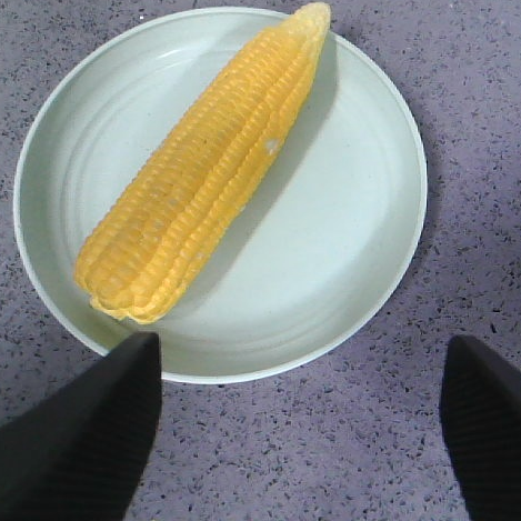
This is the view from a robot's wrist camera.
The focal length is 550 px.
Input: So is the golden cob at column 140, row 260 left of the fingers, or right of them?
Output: left
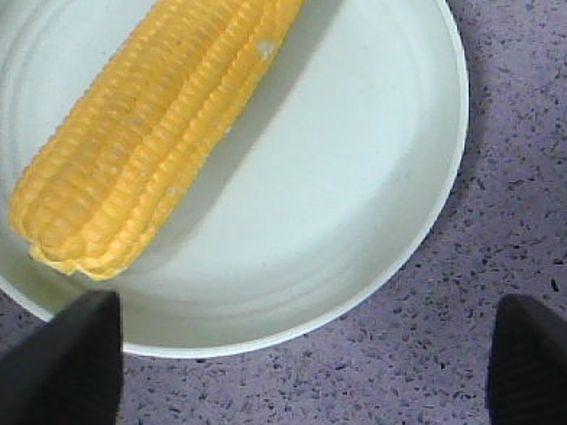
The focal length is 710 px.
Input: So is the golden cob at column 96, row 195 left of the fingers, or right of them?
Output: left
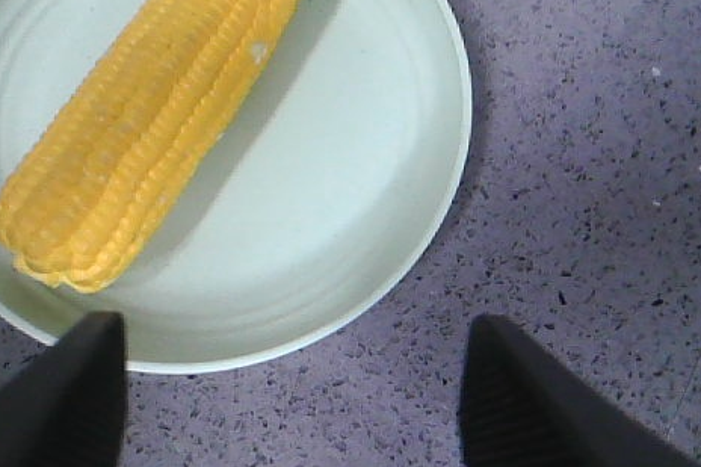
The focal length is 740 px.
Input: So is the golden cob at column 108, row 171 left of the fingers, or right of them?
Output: left
